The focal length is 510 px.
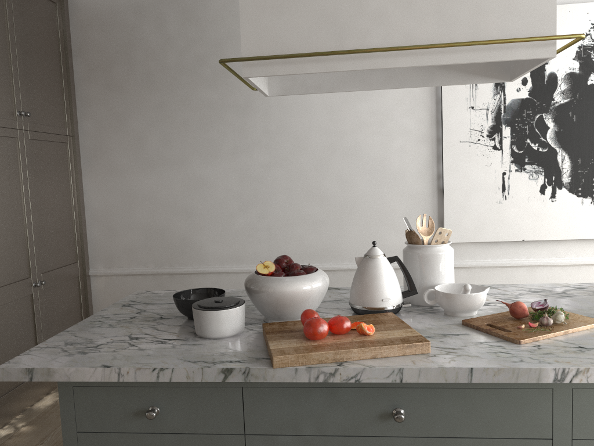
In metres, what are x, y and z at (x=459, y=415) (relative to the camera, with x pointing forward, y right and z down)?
(1.30, 0.41, 0.49)

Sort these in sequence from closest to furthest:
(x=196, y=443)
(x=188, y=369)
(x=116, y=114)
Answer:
(x=188, y=369)
(x=196, y=443)
(x=116, y=114)

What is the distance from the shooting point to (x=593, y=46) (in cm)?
286

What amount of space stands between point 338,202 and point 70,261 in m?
1.70

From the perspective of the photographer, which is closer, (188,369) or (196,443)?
(188,369)

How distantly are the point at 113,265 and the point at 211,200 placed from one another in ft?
2.57

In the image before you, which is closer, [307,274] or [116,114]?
[307,274]

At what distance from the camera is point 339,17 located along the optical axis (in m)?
1.50

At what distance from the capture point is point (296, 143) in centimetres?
313

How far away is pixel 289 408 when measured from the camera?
4.42 feet

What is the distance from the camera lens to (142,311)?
1.84 metres

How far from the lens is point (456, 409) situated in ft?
4.26

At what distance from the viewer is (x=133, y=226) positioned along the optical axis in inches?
130

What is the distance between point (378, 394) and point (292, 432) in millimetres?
251

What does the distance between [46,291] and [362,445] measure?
2.27 meters

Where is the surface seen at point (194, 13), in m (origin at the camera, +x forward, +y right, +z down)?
(3.12, -0.62, -1.27)

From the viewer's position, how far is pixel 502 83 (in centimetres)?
293

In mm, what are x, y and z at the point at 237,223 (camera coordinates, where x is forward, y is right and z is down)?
(3223, -372, 5)

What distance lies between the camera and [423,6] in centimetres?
147

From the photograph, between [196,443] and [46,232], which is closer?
[196,443]

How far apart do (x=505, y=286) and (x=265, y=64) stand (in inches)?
48.6

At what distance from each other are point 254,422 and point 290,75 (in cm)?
121

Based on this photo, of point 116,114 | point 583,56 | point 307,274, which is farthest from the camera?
point 116,114
